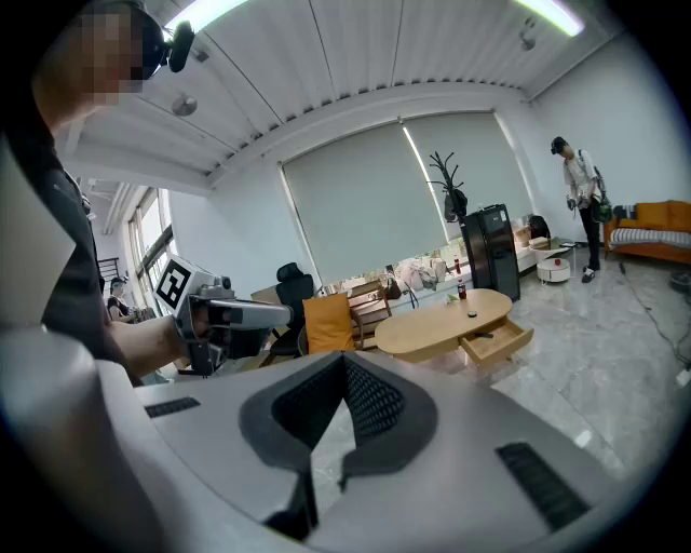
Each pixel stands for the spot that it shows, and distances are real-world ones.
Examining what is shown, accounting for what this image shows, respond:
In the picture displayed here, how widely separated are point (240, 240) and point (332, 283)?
4.566 feet

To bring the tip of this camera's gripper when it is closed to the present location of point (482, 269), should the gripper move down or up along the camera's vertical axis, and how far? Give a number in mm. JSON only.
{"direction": "up", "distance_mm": 87}

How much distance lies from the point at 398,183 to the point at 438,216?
2.152 feet

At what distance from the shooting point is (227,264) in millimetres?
2044

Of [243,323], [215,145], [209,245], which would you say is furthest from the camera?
[209,245]

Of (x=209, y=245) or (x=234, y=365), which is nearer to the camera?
(x=234, y=365)

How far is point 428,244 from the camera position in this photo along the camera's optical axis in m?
1.919

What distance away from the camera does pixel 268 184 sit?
1.813 metres

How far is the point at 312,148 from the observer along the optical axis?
6.075 feet

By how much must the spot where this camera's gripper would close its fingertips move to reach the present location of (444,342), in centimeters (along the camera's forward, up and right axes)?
(71.0, -35.3, 57.3)

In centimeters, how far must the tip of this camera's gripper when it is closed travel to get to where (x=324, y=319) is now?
121.5

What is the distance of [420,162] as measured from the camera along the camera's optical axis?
1739 mm

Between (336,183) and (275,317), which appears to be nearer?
(275,317)

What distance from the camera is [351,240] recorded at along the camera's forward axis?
6.636 ft

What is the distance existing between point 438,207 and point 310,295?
6.246 feet

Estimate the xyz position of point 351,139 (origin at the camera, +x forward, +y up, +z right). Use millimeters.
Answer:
(1793, 1747, 67)

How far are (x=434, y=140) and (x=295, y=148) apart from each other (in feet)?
5.972

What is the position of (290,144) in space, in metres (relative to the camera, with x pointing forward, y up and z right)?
(1.725, 1.662, -0.715)

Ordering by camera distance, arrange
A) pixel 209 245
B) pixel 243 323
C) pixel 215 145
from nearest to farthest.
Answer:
1. pixel 243 323
2. pixel 215 145
3. pixel 209 245

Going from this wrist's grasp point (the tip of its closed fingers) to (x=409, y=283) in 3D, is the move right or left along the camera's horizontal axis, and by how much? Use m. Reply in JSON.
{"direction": "right", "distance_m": 0.766}

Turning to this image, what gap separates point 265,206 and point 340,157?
1.162m

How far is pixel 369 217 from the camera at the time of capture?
6.383 feet

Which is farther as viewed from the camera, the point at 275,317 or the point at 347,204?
the point at 347,204

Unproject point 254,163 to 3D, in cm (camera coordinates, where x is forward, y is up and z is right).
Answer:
(178.2, 147.2, -124.0)

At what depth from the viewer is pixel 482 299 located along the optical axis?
0.991m

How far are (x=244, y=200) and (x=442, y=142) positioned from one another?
2.748 m

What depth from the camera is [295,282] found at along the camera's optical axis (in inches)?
72.63
